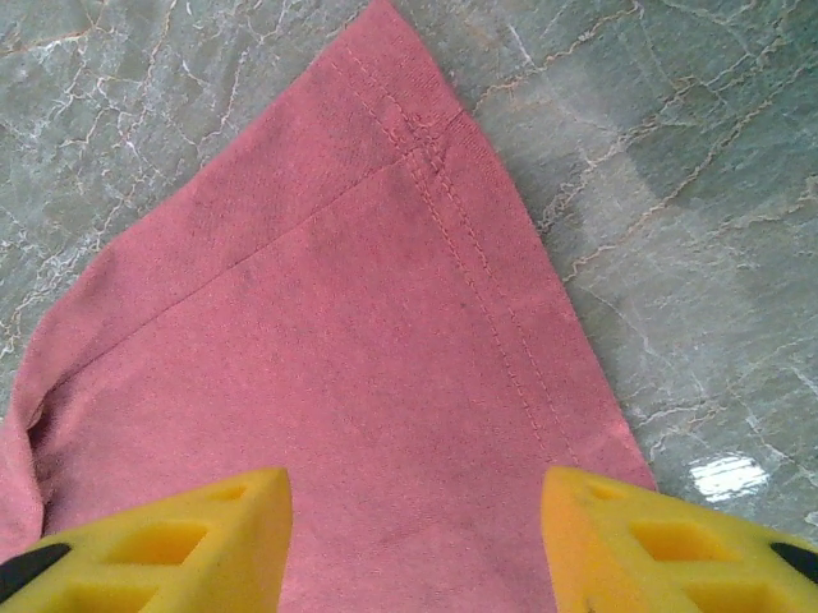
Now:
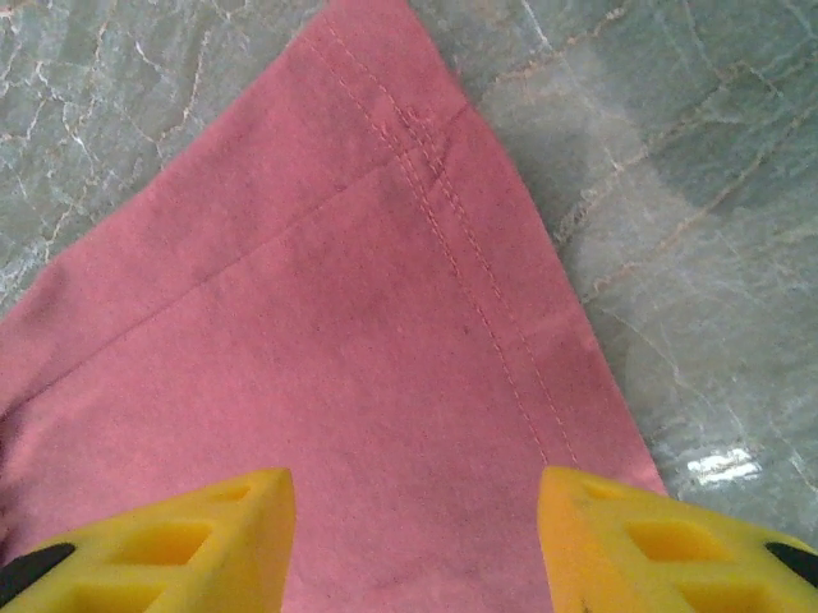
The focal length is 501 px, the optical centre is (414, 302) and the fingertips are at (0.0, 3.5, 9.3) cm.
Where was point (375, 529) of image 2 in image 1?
[381, 487]
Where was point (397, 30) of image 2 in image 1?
[403, 50]
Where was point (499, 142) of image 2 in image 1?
[489, 143]
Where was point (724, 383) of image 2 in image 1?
[687, 352]
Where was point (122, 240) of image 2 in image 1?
[165, 229]
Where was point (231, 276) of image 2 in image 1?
[259, 260]
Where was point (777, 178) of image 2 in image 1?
[726, 172]
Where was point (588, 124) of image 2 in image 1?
[565, 128]
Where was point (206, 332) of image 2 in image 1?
[236, 310]
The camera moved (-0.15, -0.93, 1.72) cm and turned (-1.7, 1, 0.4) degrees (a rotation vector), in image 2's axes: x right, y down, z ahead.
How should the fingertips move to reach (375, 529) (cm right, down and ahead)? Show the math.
Same point in image 1: (381, 487)
Lens distortion: small
With the camera's turn undone = (381, 487) rotated by (1.7, -1, -0.4) degrees = (374, 471)
Shift in y = 471 - 529 = -58 px
Pixels from centre = 471 - 302 = 169 px
Depth = (focal length * move down - pixels from centre * move ahead) / shift = (501 * (-0.93) - 169 * 1.72) / (-58) = (-465.93 - 290.68) / (-58) = -756.61 / (-58) = 13.0 cm
Right of the camera = (x - centre x) * depth / focal length = (375 - 414) * 13.0 / 501 = -1.0 cm
Down from the camera = (y - centre y) * depth / focal length = (529 - 302) * 13.0 / 501 = 5.9 cm
From the fingertips = (right, down, depth) - fingertips = (-1.0, 5.9, 13.0) - (0.0, 3.5, 9.3) = (-1.0, 2.4, 3.7) cm
Between the fingers? no
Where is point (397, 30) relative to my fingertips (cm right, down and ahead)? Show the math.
Same point in image 1: (403, 50)
Lens distortion: small
With the camera's turn undone = (403, 50) rotated by (1.7, -1, -0.4) degrees = (392, 31)
Shift in x = 392 - 397 = -5 px, too small to triangulate
Depth ≈ 10.2 cm
Right of the camera = (x - centre x) * depth / focal length = (397 - 414) * 10.2 / 501 = -0.3 cm
Down from the camera = (y - centre y) * depth / focal length = (30 - 302) * 10.2 / 501 = -5.5 cm
From the fingertips = (right, down, depth) - fingertips = (-0.3, -5.5, 10.2) - (0.0, 3.5, 9.3) = (-0.3, -9.0, 0.9) cm
Between the fingers? no
